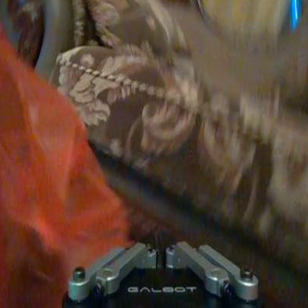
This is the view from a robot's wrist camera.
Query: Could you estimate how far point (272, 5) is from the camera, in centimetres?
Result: About 182.3 cm from the camera.
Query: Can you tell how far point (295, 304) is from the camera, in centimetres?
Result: About 60.0 cm from the camera.
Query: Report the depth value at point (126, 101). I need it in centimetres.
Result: Roughly 67.1 cm.
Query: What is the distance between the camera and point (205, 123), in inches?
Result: 24.2 in.
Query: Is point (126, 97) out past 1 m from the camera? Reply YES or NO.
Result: NO.
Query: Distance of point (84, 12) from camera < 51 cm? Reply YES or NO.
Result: NO.
